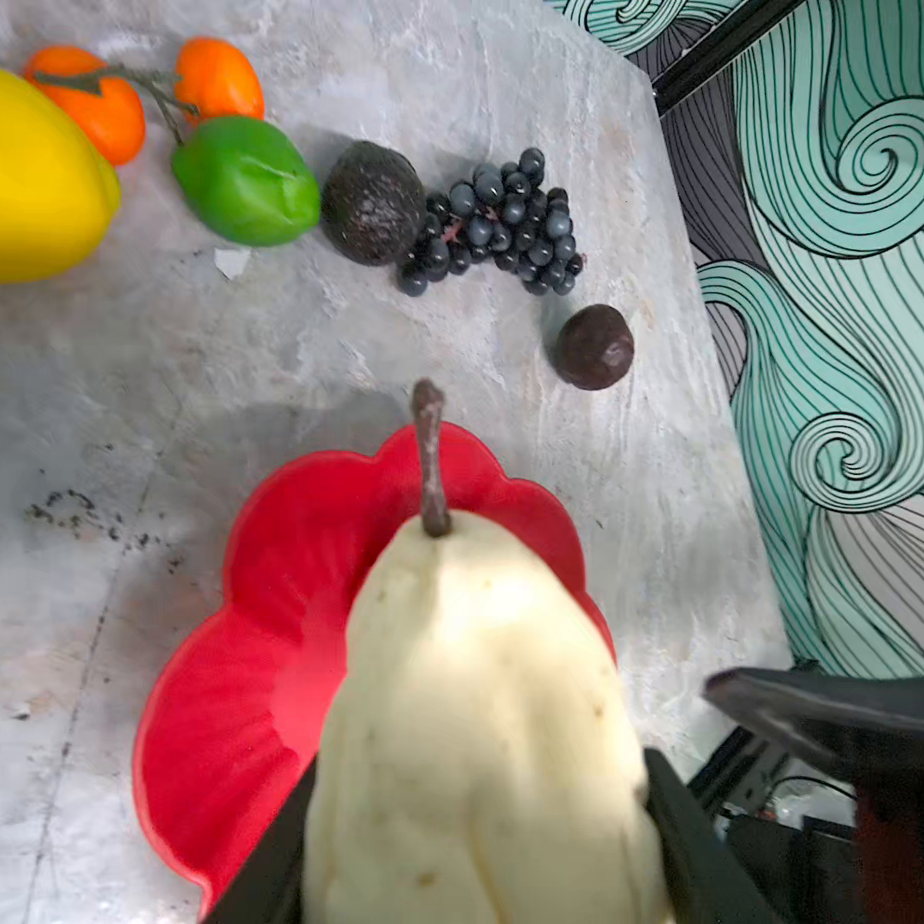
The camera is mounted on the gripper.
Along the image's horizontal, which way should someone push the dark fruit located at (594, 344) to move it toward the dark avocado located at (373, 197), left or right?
left
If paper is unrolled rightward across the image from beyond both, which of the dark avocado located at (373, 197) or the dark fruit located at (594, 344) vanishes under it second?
the dark fruit
